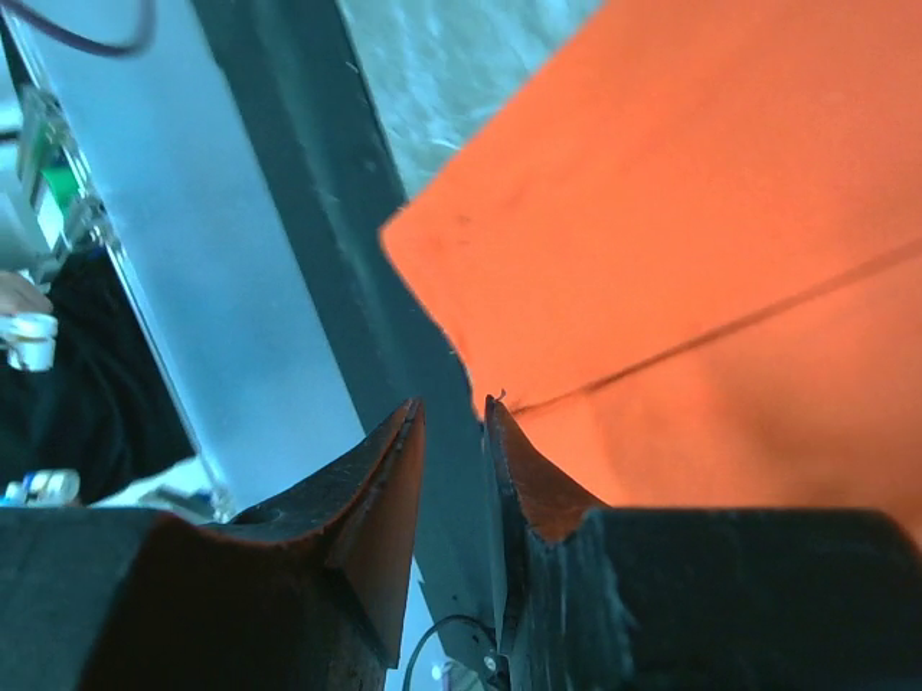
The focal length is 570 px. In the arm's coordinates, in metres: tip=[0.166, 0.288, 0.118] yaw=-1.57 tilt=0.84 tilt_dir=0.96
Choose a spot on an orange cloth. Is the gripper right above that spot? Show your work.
Orange cloth: at (709, 157)
Where the gripper would land: (638, 308)
Offset right in the picture ~ 0.018 m
Offset up in the picture ~ 0.057 m
Picture right, in the arm's axes = (cos(yaw), sin(yaw)) = (cos(-1.57), sin(-1.57)) = (0.001, -1.000)
Picture up, in the arm's axes = (-sin(yaw), cos(yaw)) = (1.000, 0.001)
Move = offset right * picture right + offset up * picture up = 0.018 * (0.001, -1.000) + 0.057 * (1.000, 0.001) = (0.057, -0.018) m
Target = tip + move = (0.166, 0.288) + (0.057, -0.018) = (0.223, 0.270) m
Length of the move = sqrt(0.057**2 + (-0.018)**2) = 0.060 m
Lined up (within 0.02 m)? 0.060 >= 0.02, so no
